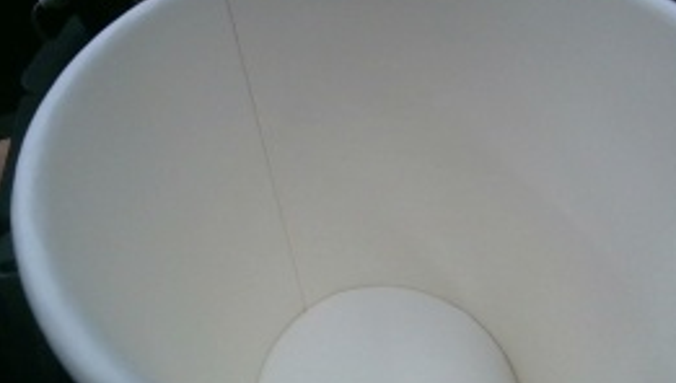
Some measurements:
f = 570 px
distance from camera to the surface at (589, 179) - 88 mm
depth to the surface at (480, 37) - 85 mm
the surface at (565, 89) camera distance - 84 mm
lens-to-surface at (602, 182) distance - 86 mm
the surface at (571, 107) distance to camera - 84 mm
which farther the surface at (648, 122) vs the surface at (58, 63) - The surface at (58, 63)
d(the surface at (589, 179), the surface at (602, 182)) - 2 mm
